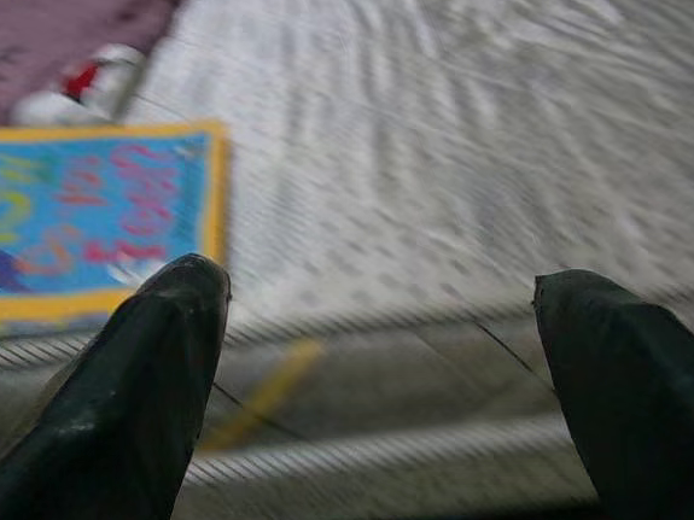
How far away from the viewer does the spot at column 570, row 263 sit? 11.1 inches
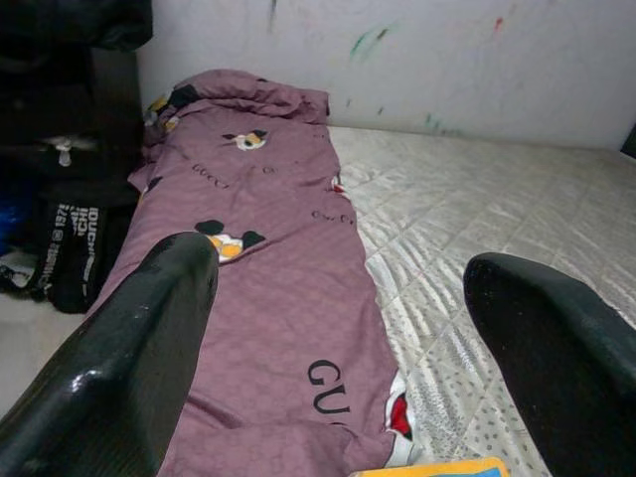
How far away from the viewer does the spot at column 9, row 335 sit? 39.5 inches
